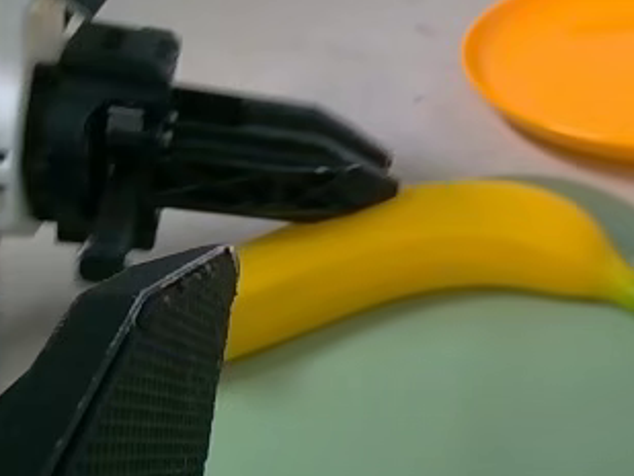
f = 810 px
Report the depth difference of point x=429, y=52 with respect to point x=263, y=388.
Point x=429, y=52 is 0.19 meters farther back.
